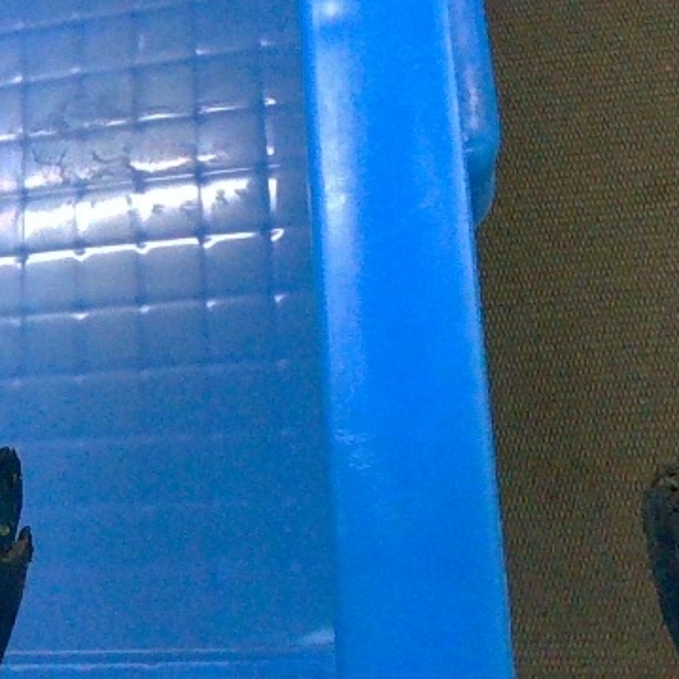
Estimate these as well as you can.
| fingers to the blue crate near (x=108, y=188) forward along the gripper's pointing direction | 162 mm. |
| the blue crate near (x=108, y=188) horizontal side vs hand | Left. |
